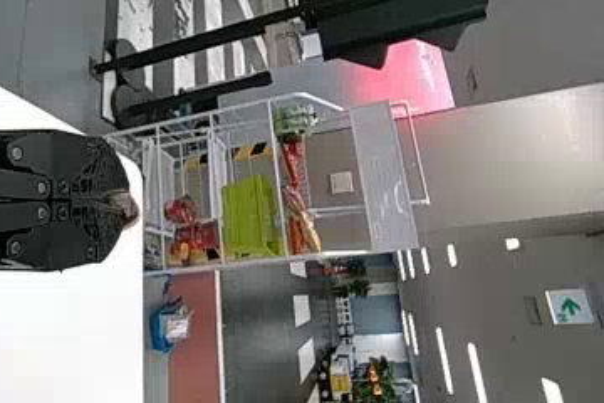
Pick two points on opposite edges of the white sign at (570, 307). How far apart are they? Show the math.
Actual size ≈ 21.9 cm
Edge pixels: (569, 289), (571, 322)
Apparent size = √((571 - 569)² + (322 - 289)²) = 33 px
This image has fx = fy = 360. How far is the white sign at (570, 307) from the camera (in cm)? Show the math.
Distance = focal length · actual size / apparent size = 360 · 21.9 / 33 = 238.9 cm
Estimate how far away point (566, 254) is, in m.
2.677
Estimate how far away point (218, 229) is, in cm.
166.7
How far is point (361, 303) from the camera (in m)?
12.604
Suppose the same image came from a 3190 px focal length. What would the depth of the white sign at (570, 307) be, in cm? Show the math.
Distance = focal length · actual size / apparent size = 3190 · 21.9 / 33 = 2117.0 cm
